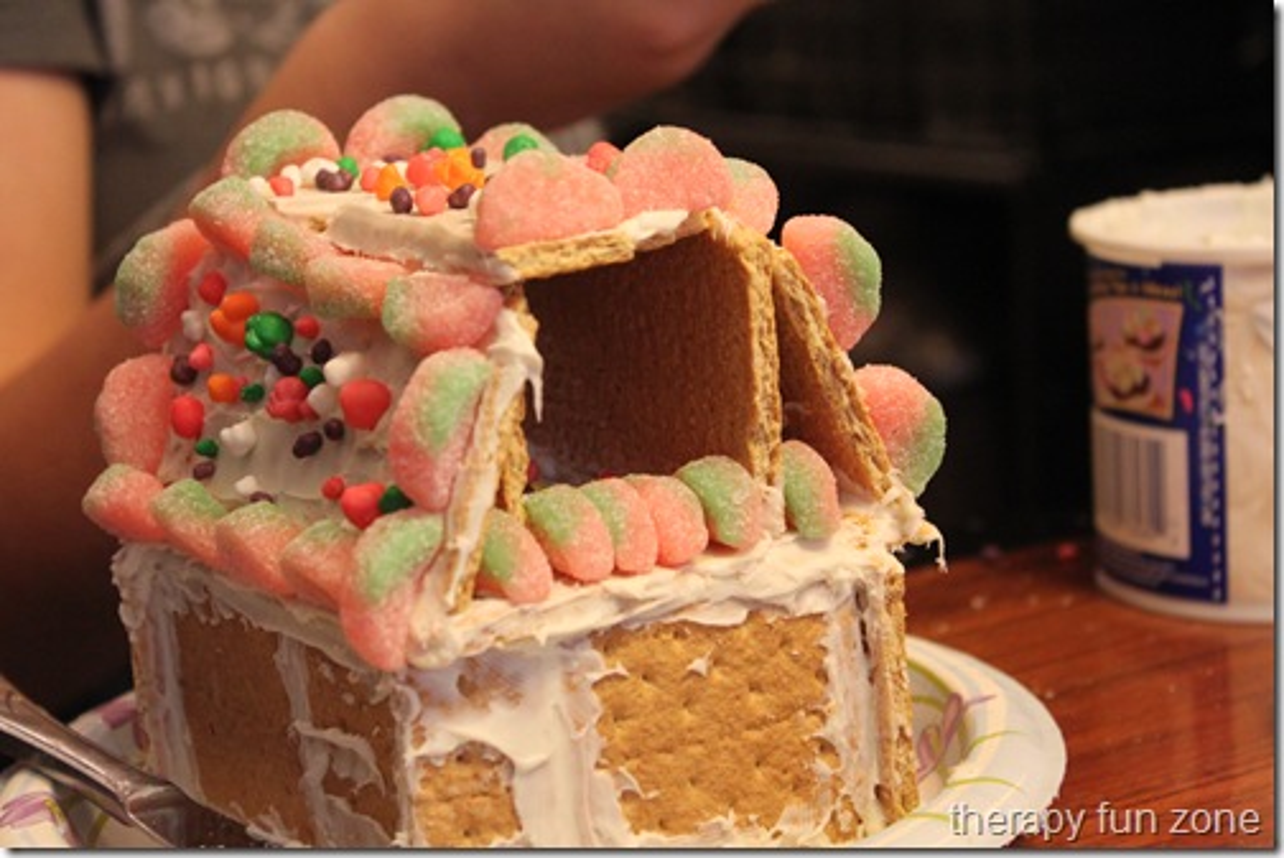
Q: Which has the lower depth value, the pink gumdrop candy at pixel x=436, y=423 or the container label at pixel x=1160, y=426?
A: the pink gumdrop candy
Q: What would the white plastic tub at pixel x=1183, y=398 measure tip to tip?
A: 11 centimeters
Q: Estimate the distance from the camera to the white plastic tub at pixel x=1183, y=398.
A: 78 centimeters
